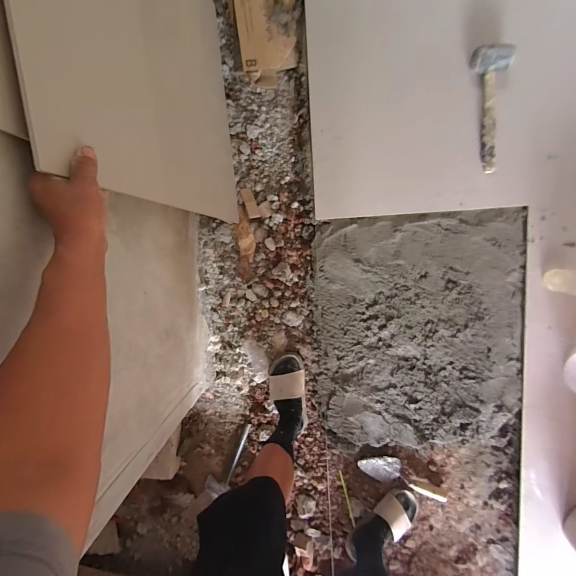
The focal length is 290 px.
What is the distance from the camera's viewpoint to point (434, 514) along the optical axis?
935 millimetres

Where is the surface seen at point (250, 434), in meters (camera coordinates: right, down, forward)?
(-0.123, 0.484, 0.953)

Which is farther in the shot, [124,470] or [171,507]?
[171,507]

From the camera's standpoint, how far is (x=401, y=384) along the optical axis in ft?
2.885

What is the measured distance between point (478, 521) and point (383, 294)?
811mm

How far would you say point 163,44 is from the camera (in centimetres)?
82.4

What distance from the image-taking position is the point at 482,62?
73.2cm

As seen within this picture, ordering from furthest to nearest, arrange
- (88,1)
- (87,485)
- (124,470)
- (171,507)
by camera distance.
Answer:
1. (171,507)
2. (88,1)
3. (124,470)
4. (87,485)

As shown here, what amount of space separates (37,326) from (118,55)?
0.874 meters

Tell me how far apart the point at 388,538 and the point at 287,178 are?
1.136 metres

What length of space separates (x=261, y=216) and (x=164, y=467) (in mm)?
845

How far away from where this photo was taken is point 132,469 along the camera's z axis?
0.461 metres

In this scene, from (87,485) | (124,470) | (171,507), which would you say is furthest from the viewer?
(171,507)

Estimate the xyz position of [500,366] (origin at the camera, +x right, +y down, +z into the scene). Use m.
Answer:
(0.631, 0.234, 0.857)

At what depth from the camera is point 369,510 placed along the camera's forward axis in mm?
957

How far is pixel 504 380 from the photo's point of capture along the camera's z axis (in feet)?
2.810

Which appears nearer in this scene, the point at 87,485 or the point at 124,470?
the point at 87,485

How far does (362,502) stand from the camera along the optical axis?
38.00 inches

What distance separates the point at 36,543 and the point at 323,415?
0.825m

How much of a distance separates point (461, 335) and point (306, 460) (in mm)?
633

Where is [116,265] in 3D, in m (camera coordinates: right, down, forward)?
(-0.275, -0.036, 0.462)

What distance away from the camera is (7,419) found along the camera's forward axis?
20.5 centimetres

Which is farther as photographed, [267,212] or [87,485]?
[267,212]
